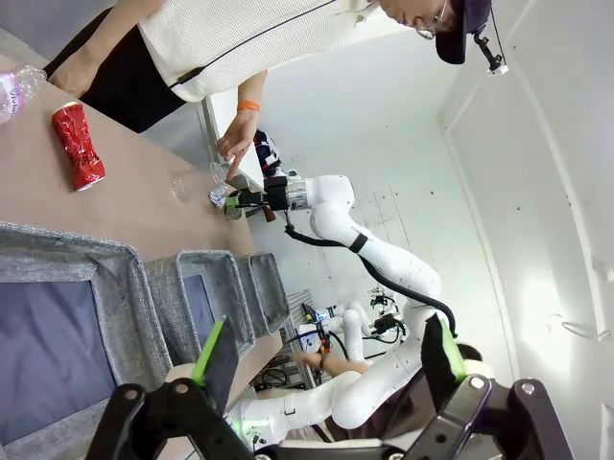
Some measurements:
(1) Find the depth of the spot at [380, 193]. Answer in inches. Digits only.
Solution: 143.6
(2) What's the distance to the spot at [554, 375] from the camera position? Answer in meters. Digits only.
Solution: 2.315
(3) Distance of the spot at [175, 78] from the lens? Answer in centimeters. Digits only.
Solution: 67.5
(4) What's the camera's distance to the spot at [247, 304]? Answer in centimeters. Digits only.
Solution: 84.5
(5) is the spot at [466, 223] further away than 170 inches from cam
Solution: Nope
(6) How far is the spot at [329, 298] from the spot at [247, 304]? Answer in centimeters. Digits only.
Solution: 285.9
